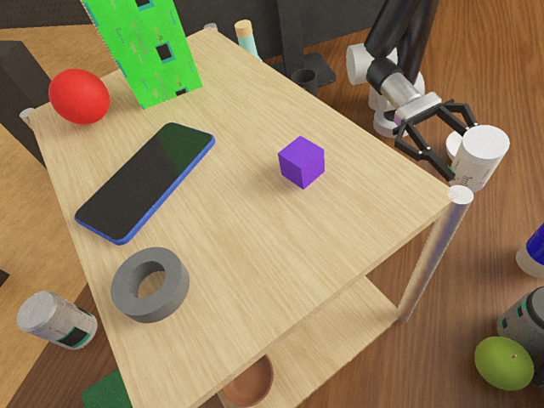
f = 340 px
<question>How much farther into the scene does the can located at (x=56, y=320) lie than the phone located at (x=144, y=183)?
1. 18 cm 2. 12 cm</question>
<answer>1</answer>
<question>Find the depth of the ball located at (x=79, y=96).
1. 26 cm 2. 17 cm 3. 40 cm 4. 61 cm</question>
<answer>3</answer>
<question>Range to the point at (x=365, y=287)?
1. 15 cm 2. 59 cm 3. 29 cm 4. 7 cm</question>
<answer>2</answer>
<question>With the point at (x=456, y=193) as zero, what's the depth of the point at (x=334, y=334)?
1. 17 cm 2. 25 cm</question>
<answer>2</answer>
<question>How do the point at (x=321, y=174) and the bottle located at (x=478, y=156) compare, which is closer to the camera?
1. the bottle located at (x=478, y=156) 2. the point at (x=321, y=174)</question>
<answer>2</answer>
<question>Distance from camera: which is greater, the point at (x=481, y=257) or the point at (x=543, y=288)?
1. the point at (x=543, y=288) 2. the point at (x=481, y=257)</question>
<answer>2</answer>
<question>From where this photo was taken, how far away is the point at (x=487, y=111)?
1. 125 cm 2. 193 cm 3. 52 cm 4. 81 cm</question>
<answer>4</answer>
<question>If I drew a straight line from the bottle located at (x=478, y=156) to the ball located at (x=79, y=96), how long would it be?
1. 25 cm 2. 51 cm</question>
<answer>2</answer>
